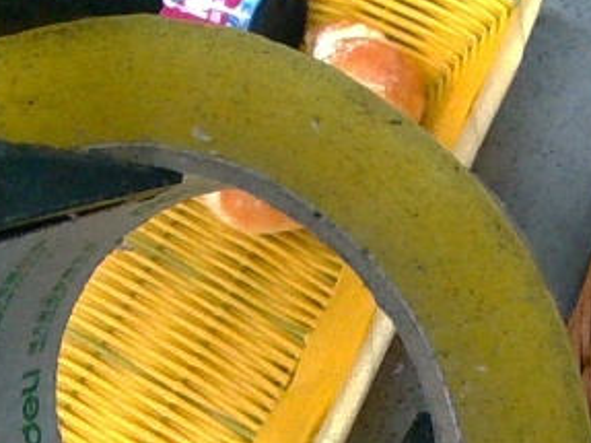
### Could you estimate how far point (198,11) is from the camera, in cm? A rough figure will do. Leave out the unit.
34

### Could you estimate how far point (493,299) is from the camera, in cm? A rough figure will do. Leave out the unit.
9

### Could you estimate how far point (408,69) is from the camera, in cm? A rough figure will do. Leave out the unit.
32

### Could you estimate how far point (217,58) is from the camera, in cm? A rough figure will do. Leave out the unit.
10

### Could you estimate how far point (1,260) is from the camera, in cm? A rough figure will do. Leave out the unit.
12

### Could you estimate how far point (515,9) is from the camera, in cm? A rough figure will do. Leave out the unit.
30

